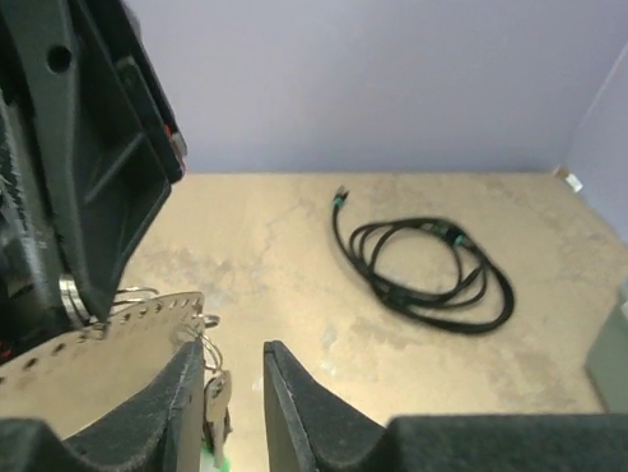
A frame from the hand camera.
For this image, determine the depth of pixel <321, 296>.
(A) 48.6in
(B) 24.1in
B
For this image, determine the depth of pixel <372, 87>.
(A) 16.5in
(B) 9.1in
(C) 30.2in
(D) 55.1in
C
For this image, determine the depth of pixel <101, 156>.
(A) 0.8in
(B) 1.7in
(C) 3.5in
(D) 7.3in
D
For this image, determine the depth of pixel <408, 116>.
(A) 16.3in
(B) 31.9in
B
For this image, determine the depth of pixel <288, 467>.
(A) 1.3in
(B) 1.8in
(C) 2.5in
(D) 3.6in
D
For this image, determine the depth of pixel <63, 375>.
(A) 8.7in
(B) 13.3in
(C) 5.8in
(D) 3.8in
C
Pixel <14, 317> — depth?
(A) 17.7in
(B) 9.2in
A
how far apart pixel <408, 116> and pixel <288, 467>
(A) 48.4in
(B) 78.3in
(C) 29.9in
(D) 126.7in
C
